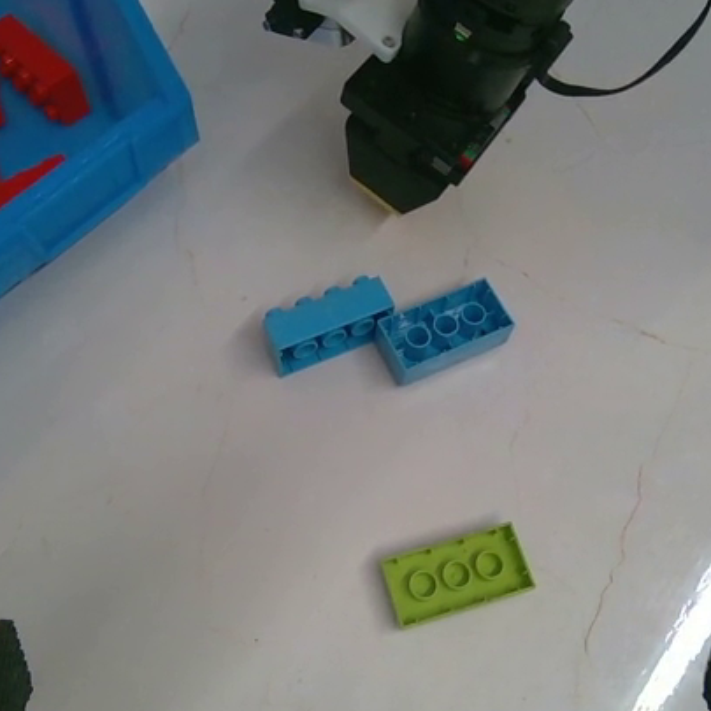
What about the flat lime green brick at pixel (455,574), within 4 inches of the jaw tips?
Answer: nope
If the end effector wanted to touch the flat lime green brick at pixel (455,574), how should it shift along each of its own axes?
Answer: 1.8 inches to the right; 5.3 inches down; 7.0 inches forward
